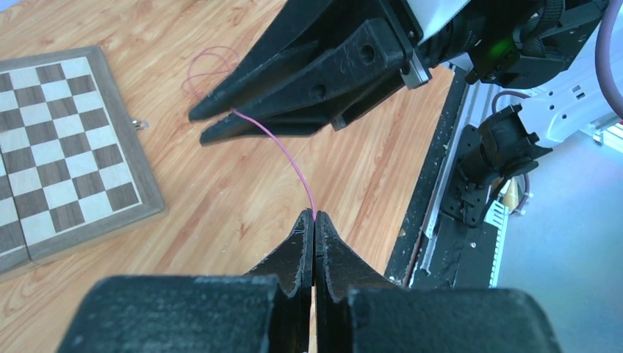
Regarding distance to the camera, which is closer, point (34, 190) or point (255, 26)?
point (34, 190)

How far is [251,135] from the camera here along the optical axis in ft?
0.676

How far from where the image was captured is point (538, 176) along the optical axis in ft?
1.939

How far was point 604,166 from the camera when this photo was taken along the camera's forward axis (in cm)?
64.5

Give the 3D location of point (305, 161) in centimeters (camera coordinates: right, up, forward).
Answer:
(-1.8, 2.8, 49.9)

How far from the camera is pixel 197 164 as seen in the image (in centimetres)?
45.7

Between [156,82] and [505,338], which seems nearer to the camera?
[505,338]

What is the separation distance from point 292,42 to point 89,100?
16.02 inches

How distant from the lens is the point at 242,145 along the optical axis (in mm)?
486

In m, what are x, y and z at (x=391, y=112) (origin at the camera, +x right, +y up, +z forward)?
(0.135, 0.123, 0.582)

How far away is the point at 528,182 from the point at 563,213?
84 mm

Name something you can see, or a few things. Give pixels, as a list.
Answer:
- thin pink cable (295,167)

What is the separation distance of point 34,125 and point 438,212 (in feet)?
1.910

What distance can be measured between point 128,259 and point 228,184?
0.154 meters

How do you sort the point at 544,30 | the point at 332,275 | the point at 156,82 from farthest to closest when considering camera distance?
1. the point at 156,82
2. the point at 544,30
3. the point at 332,275

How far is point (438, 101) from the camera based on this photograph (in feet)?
2.040

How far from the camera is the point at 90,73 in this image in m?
0.451

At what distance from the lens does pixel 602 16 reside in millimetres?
217
